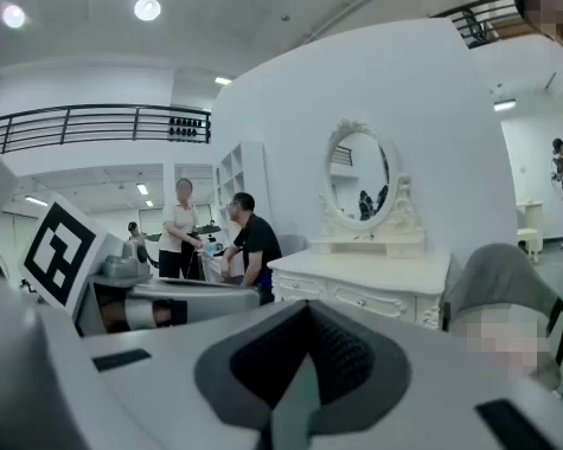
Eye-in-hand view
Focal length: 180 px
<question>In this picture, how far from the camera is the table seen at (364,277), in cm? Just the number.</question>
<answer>66.1</answer>
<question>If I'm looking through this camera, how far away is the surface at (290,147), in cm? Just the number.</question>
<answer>151.0</answer>
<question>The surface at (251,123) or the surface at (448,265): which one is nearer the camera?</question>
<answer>surface at (448,265)</answer>
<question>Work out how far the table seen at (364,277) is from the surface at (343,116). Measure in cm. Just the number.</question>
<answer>103.1</answer>
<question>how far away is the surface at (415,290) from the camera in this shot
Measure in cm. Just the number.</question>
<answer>47.8</answer>
